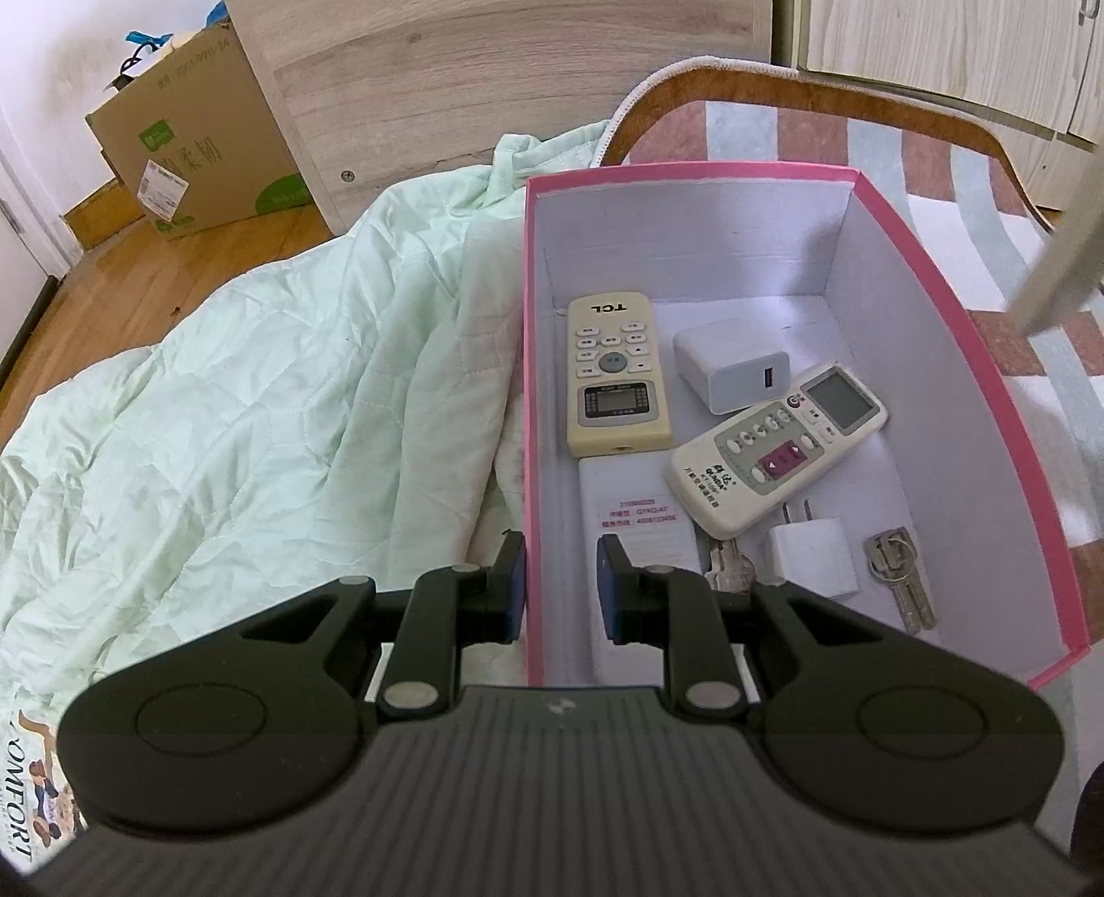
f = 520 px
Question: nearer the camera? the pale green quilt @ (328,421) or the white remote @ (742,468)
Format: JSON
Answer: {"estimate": "white remote"}

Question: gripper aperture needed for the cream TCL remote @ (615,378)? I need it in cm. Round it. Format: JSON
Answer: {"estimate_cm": 5}

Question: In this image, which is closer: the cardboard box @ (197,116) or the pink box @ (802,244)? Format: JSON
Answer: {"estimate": "pink box"}

